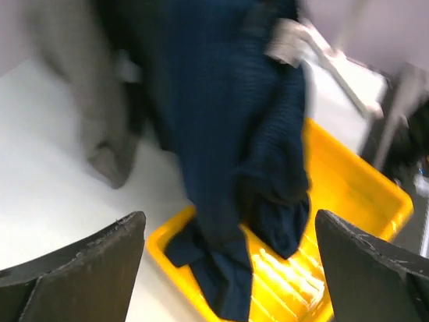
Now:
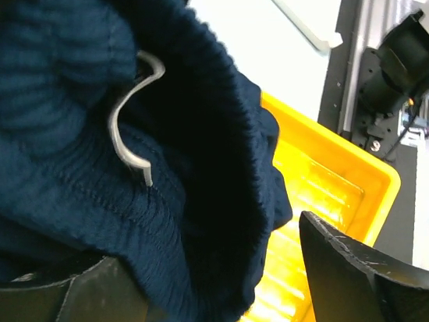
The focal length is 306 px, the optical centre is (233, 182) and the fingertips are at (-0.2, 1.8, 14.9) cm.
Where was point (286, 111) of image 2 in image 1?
[332, 141]
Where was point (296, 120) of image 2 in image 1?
[339, 150]
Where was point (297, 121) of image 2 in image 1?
[340, 151]
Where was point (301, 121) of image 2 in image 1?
[342, 150]
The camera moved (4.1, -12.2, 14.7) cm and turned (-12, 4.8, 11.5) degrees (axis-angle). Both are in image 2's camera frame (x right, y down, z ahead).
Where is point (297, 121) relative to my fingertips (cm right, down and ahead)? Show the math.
In image 1: (340, 151)
Lens distortion: small
Without the rotation = (340, 151) rotated by (12, -4.8, -11.5) degrees = (302, 67)
Parallax in y = 67 - 121 = -54 px
Pixels from centre = 67 - 182 = -115 px
Depth = (focal length * move down - pixels from centre * move ahead) / parallax = (306 * (-12.2) - (-115) * 14.7) / (-54) = (-3733.2 - (-1690.5)) / (-54) = -2042.7 / (-54) = 37.8 cm
Right of the camera = (x - centre x) * depth / focal length = (297 - 233) * 37.8 / 306 = 7.9 cm
Down from the camera = (y - centre y) * depth / focal length = (121 - 182) * 37.8 / 306 = -7.5 cm
Offset = (right, down, depth) - fingertips = (7.9, -7.5, 37.8) - (-0.2, 1.8, 14.9) = (8.1, -9.3, 22.9) cm
Between the fingers? no
